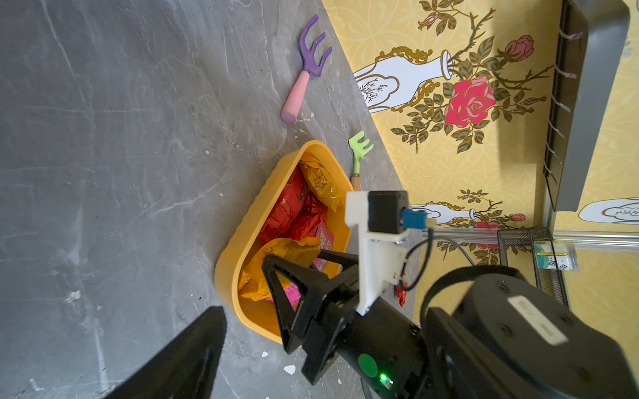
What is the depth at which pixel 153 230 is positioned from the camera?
221mm

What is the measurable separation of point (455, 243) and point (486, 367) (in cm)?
101.0

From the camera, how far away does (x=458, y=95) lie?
21.82 inches

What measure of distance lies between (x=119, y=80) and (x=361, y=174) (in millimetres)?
467

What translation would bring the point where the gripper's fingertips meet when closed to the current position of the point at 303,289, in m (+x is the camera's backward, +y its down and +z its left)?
(-0.088, 0.024, 0.015)

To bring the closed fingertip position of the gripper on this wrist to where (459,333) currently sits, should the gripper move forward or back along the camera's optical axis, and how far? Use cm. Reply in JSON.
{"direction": "back", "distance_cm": 1.8}

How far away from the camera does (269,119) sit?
347 millimetres

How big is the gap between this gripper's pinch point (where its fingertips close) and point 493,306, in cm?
9.0

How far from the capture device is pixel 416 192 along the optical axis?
861 millimetres

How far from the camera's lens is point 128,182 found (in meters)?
0.208

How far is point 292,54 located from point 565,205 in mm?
653

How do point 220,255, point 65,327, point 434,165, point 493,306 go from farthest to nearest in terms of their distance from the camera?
point 434,165 > point 220,255 > point 65,327 > point 493,306

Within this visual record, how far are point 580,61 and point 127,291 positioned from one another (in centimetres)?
62.2

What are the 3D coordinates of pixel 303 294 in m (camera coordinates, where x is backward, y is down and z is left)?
(-0.181, 0.077, 0.014)

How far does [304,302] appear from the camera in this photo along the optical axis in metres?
0.174

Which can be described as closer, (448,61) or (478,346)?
(478,346)

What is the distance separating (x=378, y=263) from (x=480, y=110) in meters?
0.577

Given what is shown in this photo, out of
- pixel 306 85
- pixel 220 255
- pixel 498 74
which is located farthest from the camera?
pixel 498 74

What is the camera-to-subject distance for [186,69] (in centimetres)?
25.6

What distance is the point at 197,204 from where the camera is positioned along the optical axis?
0.255 metres

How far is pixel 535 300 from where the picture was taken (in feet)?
0.391

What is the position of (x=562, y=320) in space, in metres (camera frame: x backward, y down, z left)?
(-0.111, 0.060, -0.121)

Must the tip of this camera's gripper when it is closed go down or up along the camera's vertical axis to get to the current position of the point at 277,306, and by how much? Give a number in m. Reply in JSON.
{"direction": "down", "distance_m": 0.046}

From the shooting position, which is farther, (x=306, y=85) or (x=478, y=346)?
(x=306, y=85)

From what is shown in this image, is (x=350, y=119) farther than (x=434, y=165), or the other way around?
(x=434, y=165)

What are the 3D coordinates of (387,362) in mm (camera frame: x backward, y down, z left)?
(-159, 113, -47)

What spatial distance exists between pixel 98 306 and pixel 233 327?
138 mm
